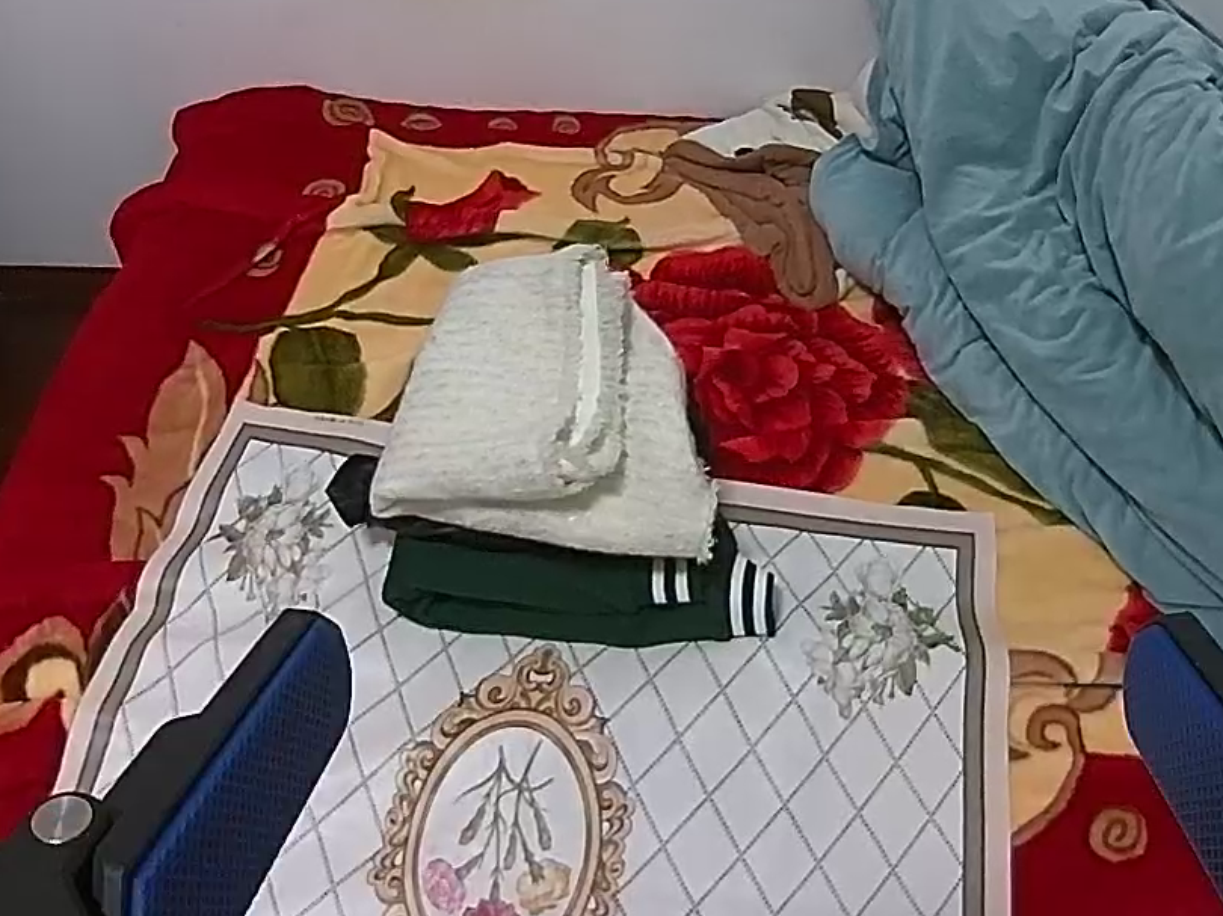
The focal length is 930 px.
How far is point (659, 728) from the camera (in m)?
0.829
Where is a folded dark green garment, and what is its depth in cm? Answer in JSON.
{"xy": [577, 595], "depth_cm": 86.4}
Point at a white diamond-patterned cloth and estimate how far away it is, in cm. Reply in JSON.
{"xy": [589, 910], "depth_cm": 69.1}
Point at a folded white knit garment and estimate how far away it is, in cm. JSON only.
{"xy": [545, 408], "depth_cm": 88.5}
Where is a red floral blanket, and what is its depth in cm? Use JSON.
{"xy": [258, 231], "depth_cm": 127.4}
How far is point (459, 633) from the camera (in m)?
0.870
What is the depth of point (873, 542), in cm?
101.5
